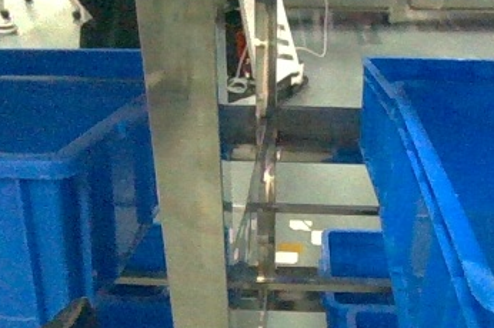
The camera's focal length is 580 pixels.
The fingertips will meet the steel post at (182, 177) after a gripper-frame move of 2.7 inches to the left, 3.9 inches down and 8.2 inches forward.
